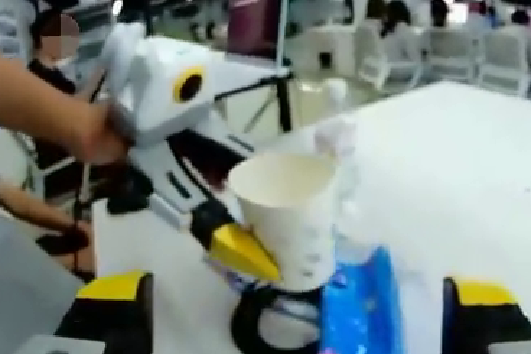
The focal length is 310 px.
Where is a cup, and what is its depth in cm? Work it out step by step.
Position in the image: (283, 190)
Edges: (282, 153), (282, 289)
Size in the image = 289 - 153 = 136 px
True size ≈ 9.4 cm
Depth = focal length × true size / size in the image = 310 × 9.4 / 136 = 21.4 cm
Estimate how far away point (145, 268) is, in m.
0.346
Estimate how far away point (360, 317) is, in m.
0.227
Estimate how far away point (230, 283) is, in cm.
32.0
